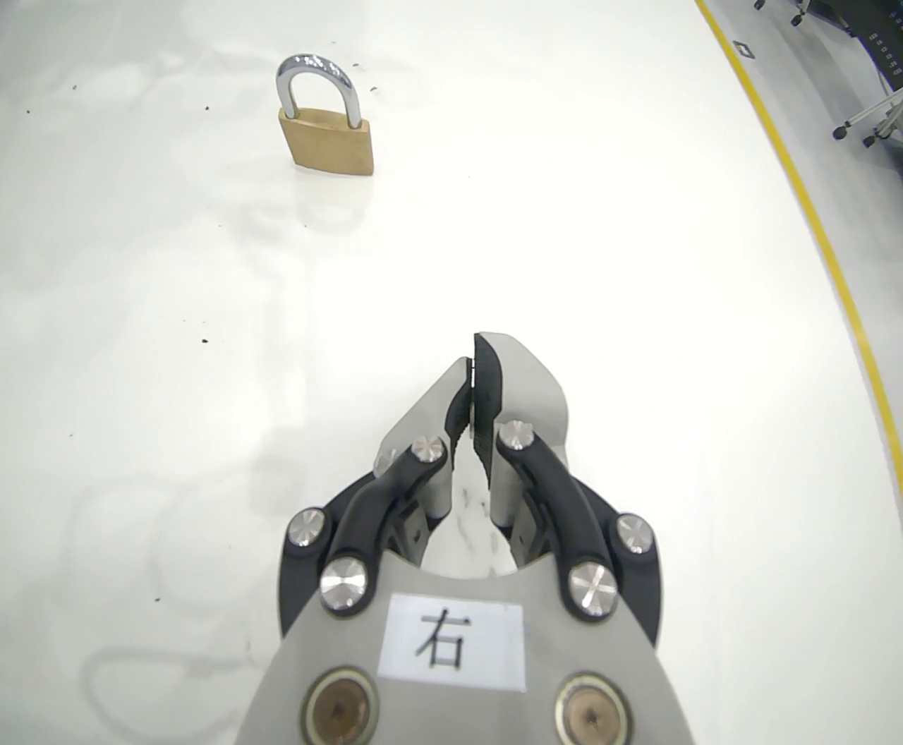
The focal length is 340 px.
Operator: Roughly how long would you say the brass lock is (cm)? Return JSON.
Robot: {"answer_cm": 6.0}
